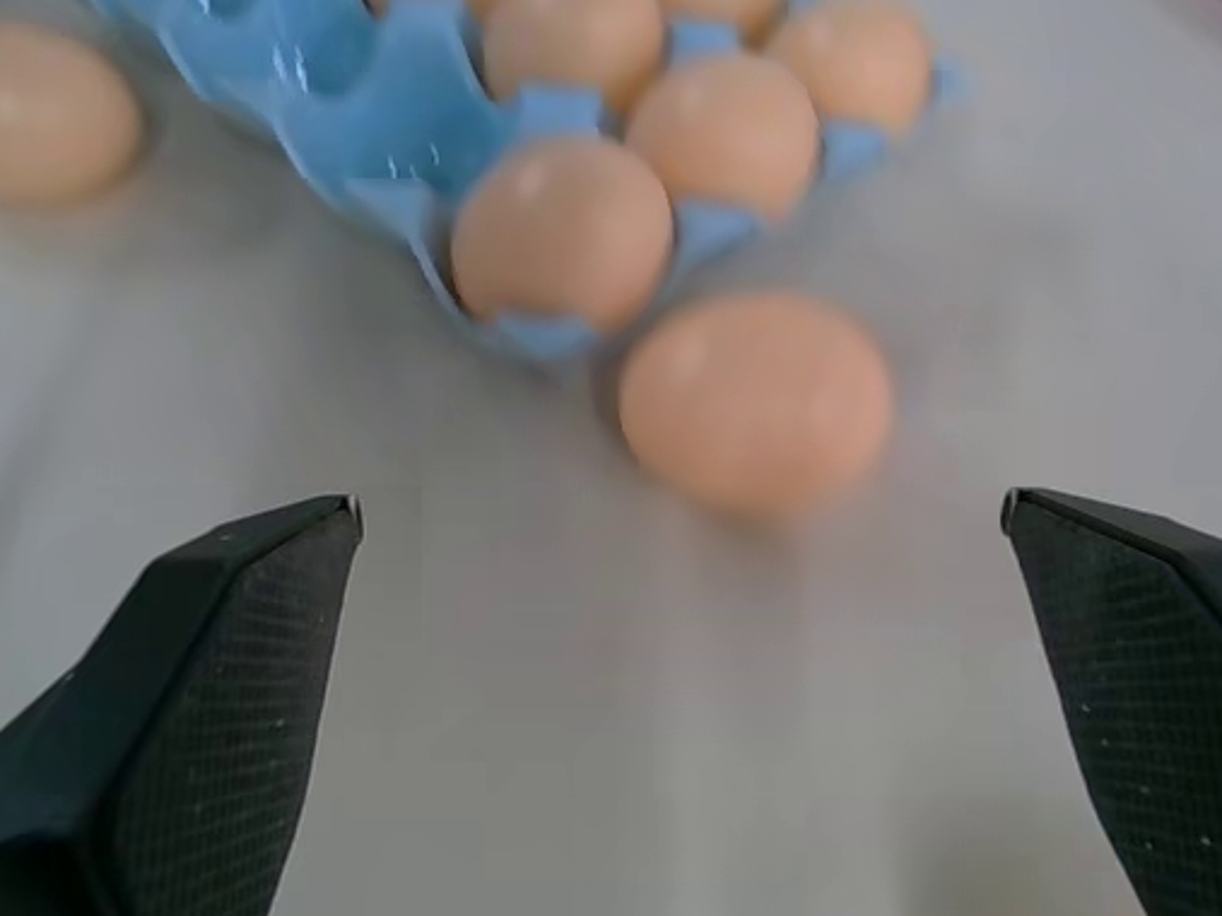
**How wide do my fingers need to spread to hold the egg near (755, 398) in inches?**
2.2in.

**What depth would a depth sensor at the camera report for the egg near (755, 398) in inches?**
7.3in.

